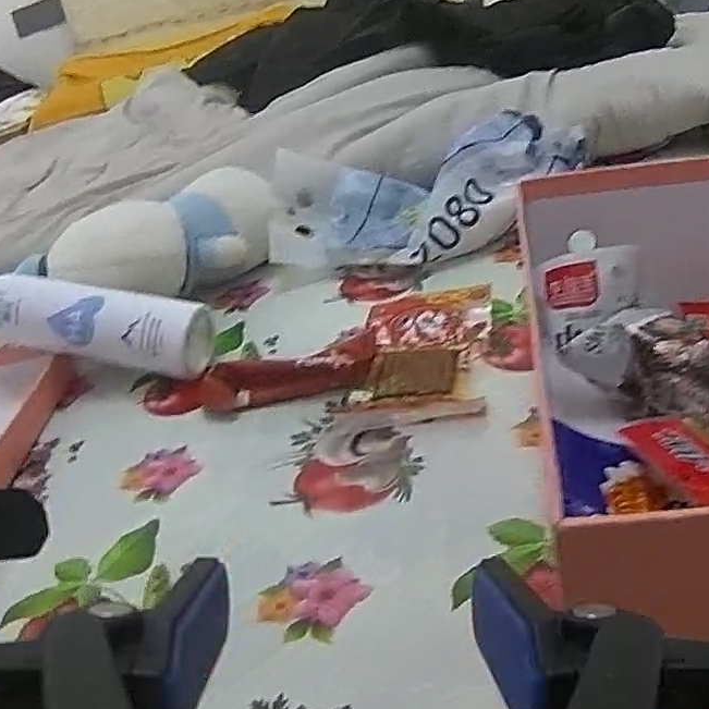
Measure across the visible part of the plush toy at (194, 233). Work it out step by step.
Physical size: about 20.6 cm
Edge pixels: (61, 278), (275, 207)
Apparent size = sqrt((275 - 61)^2 + (278 - 207)^2) = 225 px
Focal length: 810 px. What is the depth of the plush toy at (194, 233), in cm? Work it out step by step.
Distance = focal length * physical size / apparent size = 810 * 20.6 / 225 = 74.2 cm
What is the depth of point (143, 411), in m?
0.604
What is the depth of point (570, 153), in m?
0.719
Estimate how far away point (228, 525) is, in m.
0.465
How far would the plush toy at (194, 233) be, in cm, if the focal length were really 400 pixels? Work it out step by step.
Distance = focal length * physical size / apparent size = 400 * 20.6 / 225 = 36.6 cm
